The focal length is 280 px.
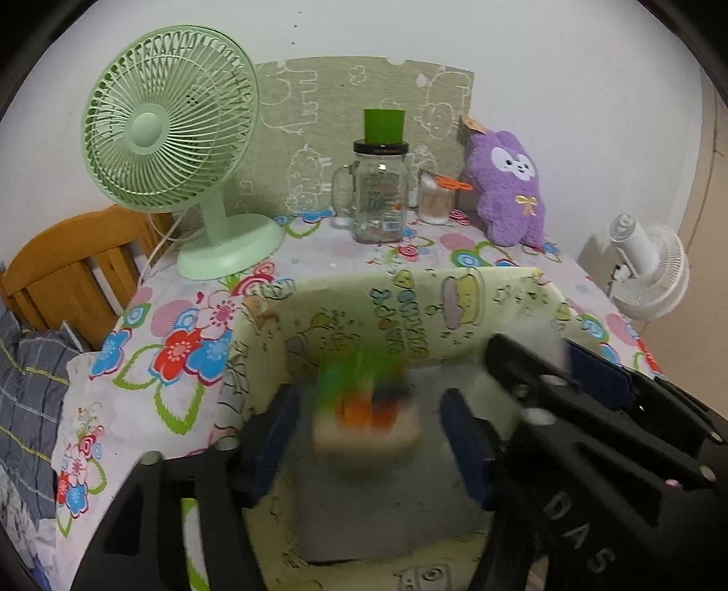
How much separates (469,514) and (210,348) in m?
0.255

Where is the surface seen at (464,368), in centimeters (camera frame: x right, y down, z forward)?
(7.4, 3.8, 20.2)

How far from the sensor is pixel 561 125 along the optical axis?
1.222 feet

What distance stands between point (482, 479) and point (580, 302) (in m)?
0.358

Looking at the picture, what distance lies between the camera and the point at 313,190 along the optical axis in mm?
445

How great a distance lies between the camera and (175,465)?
59mm

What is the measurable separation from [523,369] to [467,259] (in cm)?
29.0

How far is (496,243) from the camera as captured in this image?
15.48 inches

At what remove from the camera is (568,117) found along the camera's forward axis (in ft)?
1.172

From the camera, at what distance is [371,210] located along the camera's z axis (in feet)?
1.134

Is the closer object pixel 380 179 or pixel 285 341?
pixel 285 341

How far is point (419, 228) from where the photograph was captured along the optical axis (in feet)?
1.377

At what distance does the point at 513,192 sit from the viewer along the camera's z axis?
35.7 centimetres

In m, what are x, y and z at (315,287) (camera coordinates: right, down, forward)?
(-0.028, -0.016, 0.149)

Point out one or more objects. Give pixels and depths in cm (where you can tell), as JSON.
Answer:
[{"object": "glass jar", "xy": [380, 195]}, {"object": "pale yellow cartoon-print fabric bin", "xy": [409, 291], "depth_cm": 16.0}, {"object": "purple plush bunny", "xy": [508, 191], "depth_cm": 35.9}, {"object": "green desk fan", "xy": [173, 145], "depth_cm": 17.5}, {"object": "wooden chair", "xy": [68, 268]}]

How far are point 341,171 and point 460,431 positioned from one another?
1.485 ft

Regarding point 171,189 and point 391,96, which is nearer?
point 171,189

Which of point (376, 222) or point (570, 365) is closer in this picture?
point (570, 365)
